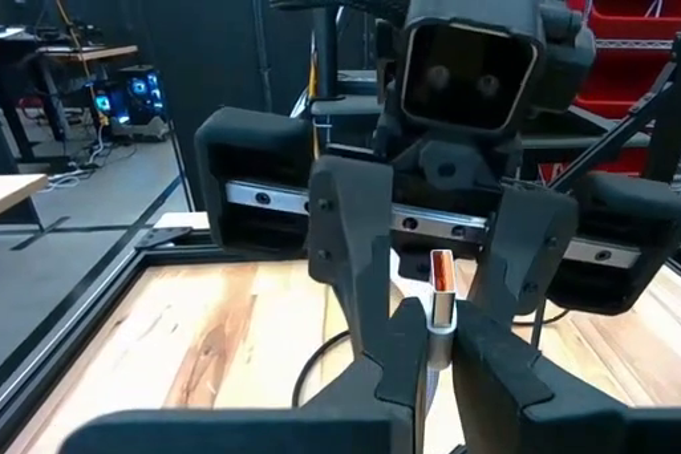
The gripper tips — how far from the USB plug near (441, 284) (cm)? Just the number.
1.4
